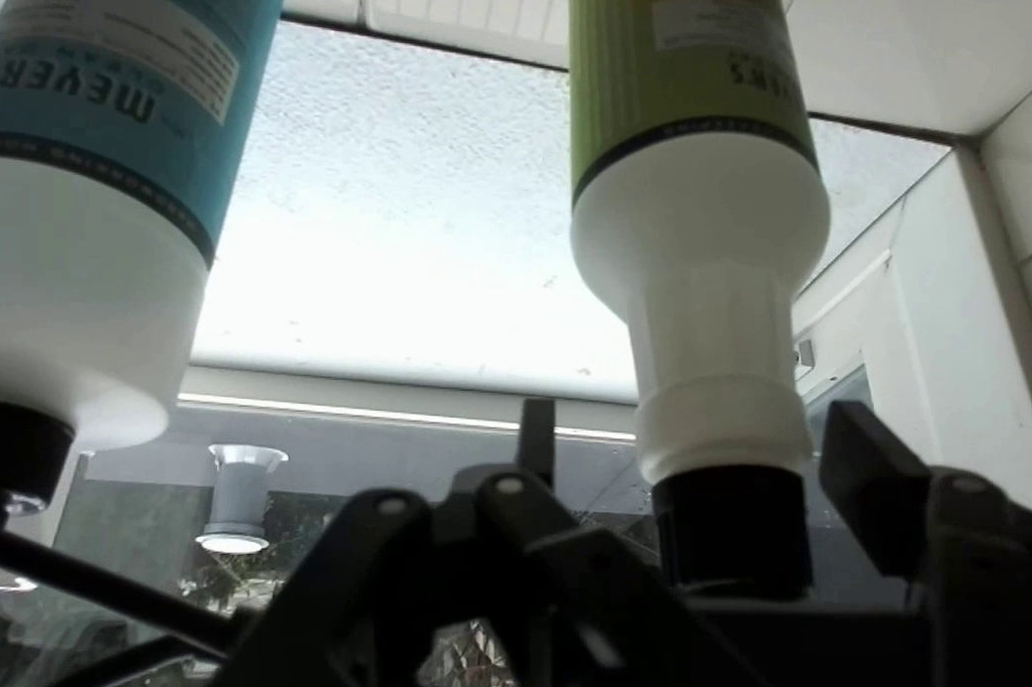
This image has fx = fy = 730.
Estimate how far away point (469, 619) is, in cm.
12.0
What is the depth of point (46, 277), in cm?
14.4
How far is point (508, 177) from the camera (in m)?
0.347
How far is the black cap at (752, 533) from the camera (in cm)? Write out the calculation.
Actual size ≈ 3.0 cm
Edge pixels: (659, 542), (807, 528)
Size in pixels = √((807 - 659)² + (542 - 528)²) = 149 px
Depth = focal length × actual size / size in pixels = 730 × 3.0 / 149 = 14.7 cm
